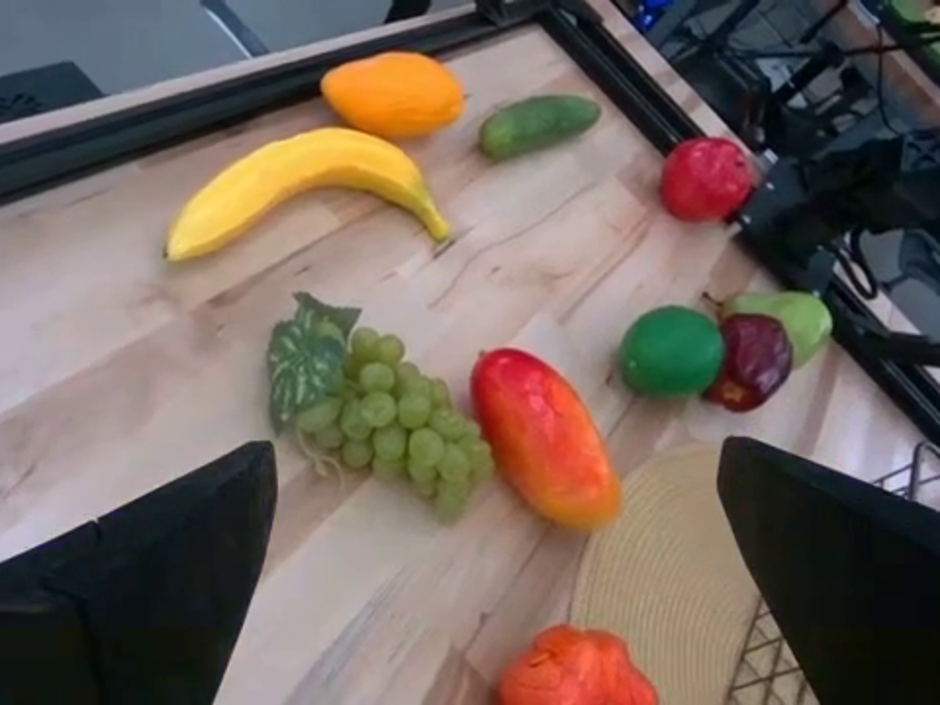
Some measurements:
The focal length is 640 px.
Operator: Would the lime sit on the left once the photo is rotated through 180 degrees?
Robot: yes
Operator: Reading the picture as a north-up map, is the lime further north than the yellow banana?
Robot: no
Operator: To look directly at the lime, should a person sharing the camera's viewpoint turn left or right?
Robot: right
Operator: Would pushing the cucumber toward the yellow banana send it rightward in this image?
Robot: no
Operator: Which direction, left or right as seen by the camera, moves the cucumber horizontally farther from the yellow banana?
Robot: right
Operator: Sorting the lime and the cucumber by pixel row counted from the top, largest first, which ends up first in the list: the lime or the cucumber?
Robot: the lime
